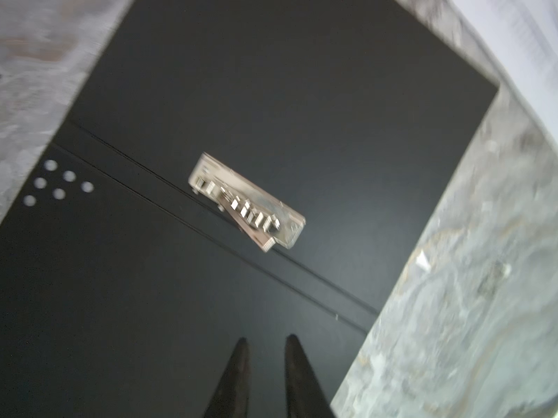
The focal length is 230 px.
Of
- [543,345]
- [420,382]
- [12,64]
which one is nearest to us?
[12,64]

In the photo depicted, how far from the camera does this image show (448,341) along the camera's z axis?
0.775 feet

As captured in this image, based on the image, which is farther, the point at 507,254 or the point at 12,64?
the point at 507,254

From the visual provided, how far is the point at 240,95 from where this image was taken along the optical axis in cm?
19.7

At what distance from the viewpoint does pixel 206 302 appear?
0.194m

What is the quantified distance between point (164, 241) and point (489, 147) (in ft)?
1.031

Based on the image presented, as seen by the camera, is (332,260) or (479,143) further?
(479,143)

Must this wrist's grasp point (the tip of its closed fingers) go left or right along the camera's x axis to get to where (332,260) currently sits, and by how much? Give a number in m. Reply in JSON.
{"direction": "right", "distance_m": 0.053}

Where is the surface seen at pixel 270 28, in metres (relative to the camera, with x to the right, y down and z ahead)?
(-0.008, -0.142, 0.200)

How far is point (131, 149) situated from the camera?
183 millimetres

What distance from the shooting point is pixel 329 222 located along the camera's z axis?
0.694ft

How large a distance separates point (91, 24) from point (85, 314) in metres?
0.213

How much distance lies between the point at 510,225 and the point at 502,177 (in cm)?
4.6

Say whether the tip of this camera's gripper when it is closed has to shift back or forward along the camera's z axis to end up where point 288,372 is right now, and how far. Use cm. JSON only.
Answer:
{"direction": "back", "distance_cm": 2.0}

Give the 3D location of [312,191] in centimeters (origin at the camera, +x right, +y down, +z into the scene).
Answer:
(2.9, -1.4, 20.8)

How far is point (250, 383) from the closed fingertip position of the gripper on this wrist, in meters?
0.144

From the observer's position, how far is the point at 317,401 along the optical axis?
0.202ft

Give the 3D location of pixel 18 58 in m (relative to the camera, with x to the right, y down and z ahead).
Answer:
(-0.197, -0.107, 0.169)

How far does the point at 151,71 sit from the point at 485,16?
1.015 feet

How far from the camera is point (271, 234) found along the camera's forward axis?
0.663 feet

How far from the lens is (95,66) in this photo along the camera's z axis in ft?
0.582

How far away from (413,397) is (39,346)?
0.334 meters

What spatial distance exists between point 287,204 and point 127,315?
0.519ft

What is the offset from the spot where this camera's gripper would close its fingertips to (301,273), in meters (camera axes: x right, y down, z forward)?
(0.025, 0.001, 0.115)

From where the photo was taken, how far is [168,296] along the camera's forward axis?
18.9 centimetres

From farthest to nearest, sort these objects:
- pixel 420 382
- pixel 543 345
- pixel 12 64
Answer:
pixel 543 345, pixel 420 382, pixel 12 64

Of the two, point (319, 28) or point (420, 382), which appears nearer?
point (319, 28)
